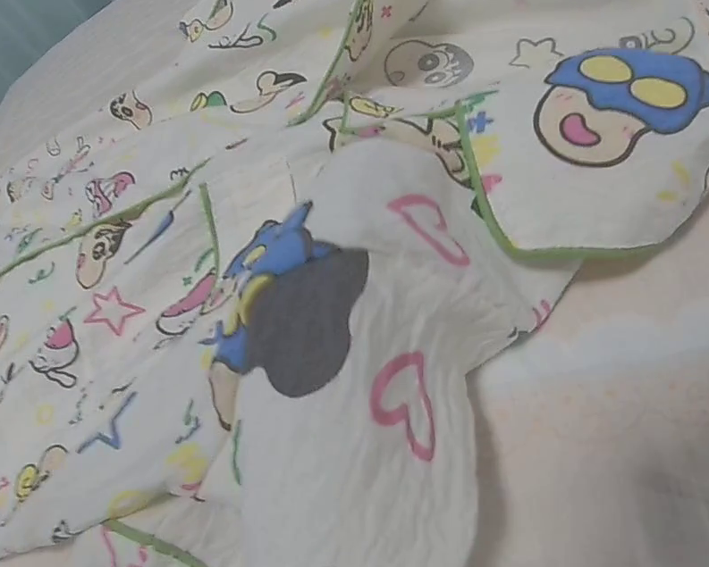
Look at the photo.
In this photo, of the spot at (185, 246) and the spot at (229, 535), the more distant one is the spot at (185, 246).
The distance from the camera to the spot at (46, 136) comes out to 20.5 inches.
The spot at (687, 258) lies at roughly 5.0 inches from the camera.
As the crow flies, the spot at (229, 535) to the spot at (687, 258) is 6.4 inches.
